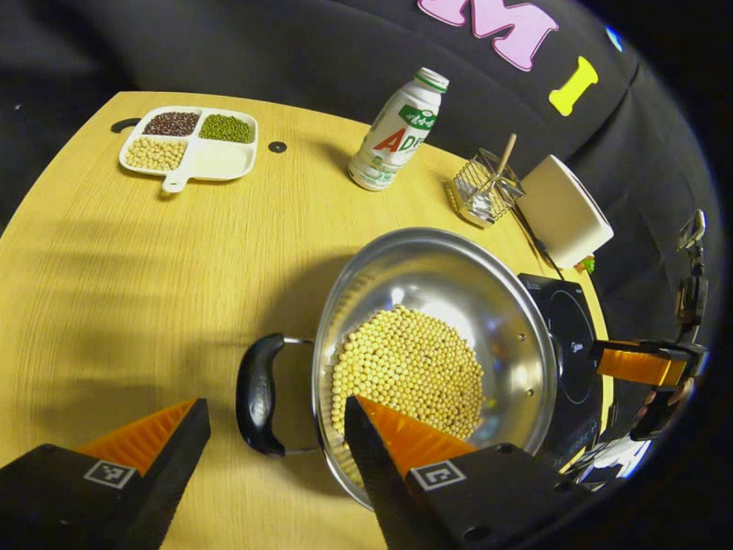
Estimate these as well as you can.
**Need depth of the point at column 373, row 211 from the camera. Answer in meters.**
I'd say 0.377 meters.

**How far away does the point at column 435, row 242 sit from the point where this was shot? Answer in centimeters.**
It's roughly 27.9 centimeters from the lens.

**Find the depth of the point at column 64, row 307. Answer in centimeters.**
The point at column 64, row 307 sits about 14.1 centimeters away.

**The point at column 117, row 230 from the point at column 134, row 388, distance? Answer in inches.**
About 6.4 inches.

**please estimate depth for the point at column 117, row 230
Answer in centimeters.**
That's 19.6 centimeters.

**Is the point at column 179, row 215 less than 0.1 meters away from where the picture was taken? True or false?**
false

